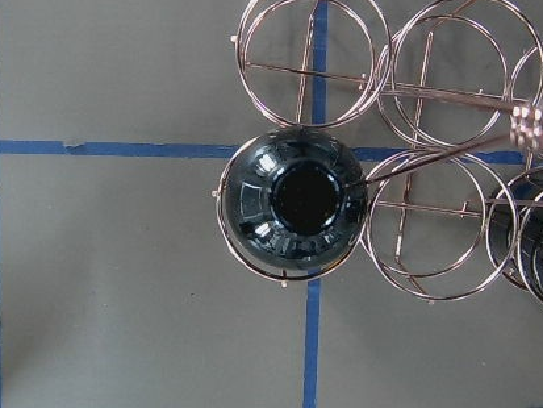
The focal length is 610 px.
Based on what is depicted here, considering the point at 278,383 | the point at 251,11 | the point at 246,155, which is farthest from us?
the point at 278,383

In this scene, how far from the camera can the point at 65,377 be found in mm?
478

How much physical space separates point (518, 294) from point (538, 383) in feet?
0.241

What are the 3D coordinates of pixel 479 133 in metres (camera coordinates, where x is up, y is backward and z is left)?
(0.052, -0.445, -0.154)

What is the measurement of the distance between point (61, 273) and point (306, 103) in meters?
0.226

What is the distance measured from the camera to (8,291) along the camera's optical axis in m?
0.472

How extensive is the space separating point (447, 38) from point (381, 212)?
0.450 feet

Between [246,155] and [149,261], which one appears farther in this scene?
[149,261]

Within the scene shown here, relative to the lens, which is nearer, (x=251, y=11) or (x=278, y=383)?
(x=251, y=11)

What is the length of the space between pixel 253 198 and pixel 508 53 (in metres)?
0.265

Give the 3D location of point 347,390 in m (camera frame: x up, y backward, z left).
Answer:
(-0.145, -0.473, -0.059)

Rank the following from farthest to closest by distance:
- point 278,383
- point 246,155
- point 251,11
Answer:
point 278,383, point 251,11, point 246,155

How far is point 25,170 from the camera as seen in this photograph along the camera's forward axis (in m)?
0.462

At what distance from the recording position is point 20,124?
0.458 meters

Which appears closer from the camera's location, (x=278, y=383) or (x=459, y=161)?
(x=459, y=161)

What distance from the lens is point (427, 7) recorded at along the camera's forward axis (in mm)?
439

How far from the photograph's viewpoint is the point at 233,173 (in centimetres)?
30.0

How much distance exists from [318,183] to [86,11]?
319 mm

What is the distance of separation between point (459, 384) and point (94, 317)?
28.7 centimetres

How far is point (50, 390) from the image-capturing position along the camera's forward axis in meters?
0.480

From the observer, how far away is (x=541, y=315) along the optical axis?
46.2 centimetres

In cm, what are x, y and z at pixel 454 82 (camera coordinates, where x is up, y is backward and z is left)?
(9.0, -44.6, -13.6)

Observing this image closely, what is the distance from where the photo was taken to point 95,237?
0.466 metres
